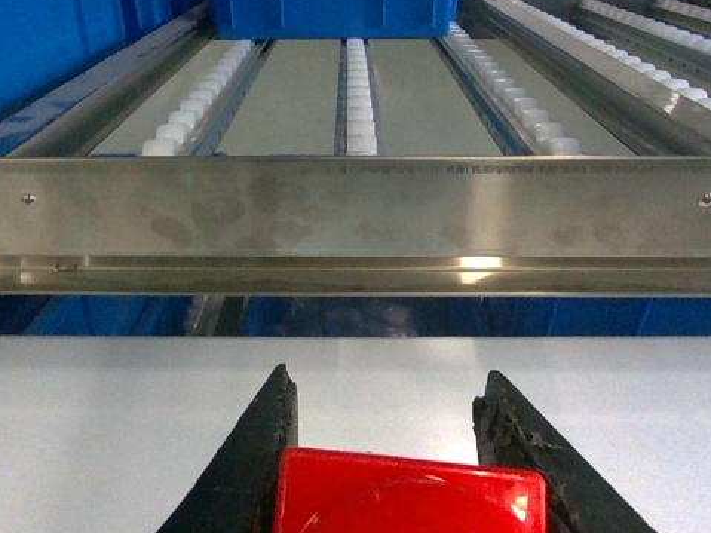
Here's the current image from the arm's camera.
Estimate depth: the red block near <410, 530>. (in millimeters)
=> The camera is 63 millimeters from the red block near <410, 530>.
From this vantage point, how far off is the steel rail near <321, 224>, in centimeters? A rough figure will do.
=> About 36 centimeters from the camera.
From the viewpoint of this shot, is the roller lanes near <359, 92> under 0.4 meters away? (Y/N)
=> N
